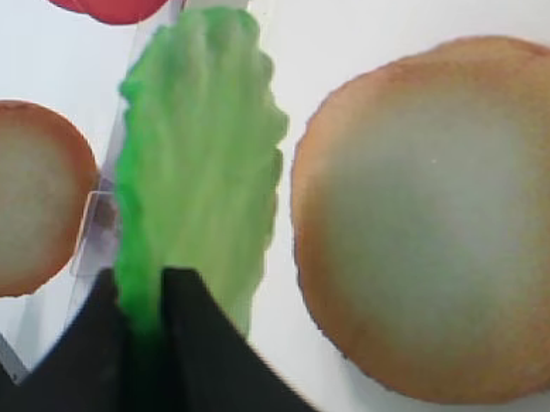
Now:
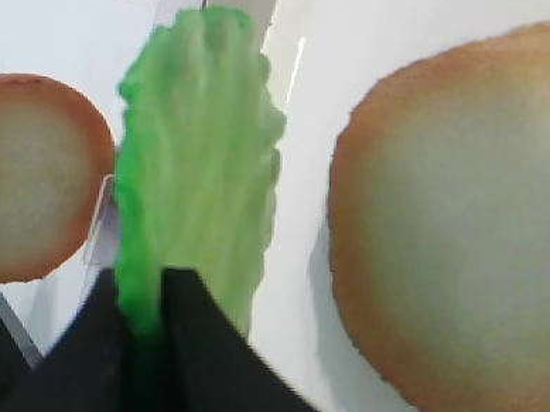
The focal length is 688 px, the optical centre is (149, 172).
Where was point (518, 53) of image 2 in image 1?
[442, 63]
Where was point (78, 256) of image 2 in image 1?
[65, 271]
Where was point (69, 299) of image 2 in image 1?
[57, 316]
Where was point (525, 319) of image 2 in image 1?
[457, 289]
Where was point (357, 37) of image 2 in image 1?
[311, 58]
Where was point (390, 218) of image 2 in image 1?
[344, 212]
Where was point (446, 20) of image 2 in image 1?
[385, 40]
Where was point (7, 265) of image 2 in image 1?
out of view
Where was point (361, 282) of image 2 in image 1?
[321, 270]
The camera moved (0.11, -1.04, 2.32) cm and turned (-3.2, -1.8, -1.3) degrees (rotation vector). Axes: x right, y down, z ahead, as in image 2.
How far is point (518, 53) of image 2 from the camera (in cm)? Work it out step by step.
In image 1: (442, 63)
Lens distortion: small
With the camera's turn undone = (442, 63) rotated by (3.2, 1.8, 1.3) degrees = (474, 28)
Shift in x = 474 - 518 = -44 px
Pixels from centre = 474 - 149 = 325 px
Depth = (focal length × move right - pixels from centre × move ahead) / shift = (688 × 0.11 - 325 × 2.32) / (-44) = (75.68 - 754) / (-44) = -678.32 / (-44) = 15.4 cm
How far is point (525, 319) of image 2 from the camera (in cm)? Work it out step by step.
In image 1: (457, 289)
Lens distortion: small
With the camera's turn undone = (457, 289) rotated by (3.2, 1.8, 1.3) degrees = (478, 258)
Shift in y = 258 - 319 = -61 px
Pixels from centre = 258 - 172 = 86 px
Depth = (focal length × move down - pixels from centre × move ahead) / shift = (688 × (-1.04) - 86 × 2.32) / (-61) = (-715.52 - 199.52) / (-61) = -915.04 / (-61) = 15.0 cm
